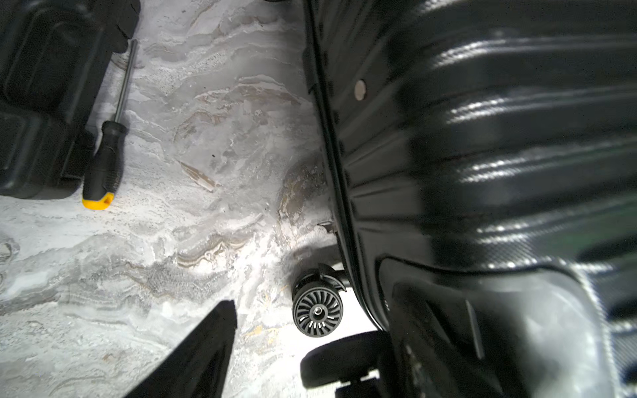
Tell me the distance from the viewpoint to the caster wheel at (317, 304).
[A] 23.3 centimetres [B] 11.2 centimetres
A
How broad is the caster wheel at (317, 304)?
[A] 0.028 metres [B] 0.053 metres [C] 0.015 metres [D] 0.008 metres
B
